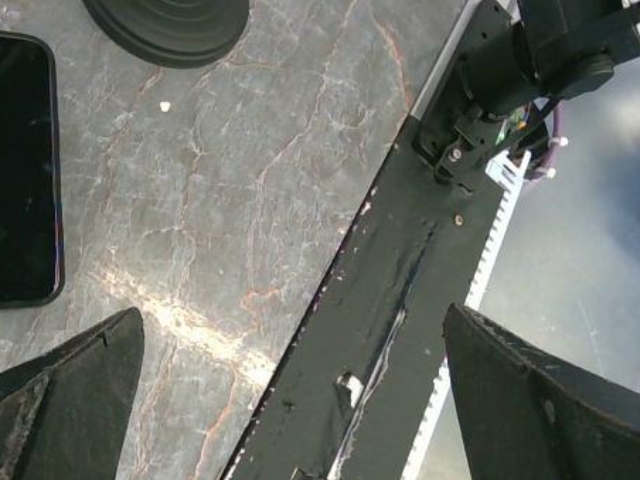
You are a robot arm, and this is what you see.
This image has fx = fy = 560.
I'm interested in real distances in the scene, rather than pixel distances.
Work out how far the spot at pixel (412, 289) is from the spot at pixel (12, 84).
29 centimetres.
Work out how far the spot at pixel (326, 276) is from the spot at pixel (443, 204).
13 centimetres.
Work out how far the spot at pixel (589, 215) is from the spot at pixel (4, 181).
50 centimetres.
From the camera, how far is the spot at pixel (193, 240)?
34 centimetres.
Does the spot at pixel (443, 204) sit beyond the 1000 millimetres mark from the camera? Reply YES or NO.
NO.
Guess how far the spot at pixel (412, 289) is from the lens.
42 centimetres.
